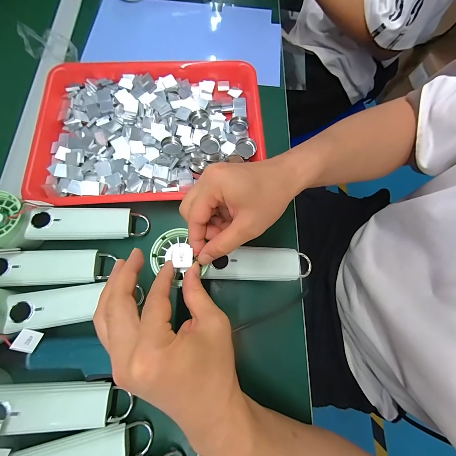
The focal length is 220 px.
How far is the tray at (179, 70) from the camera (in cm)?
34.0
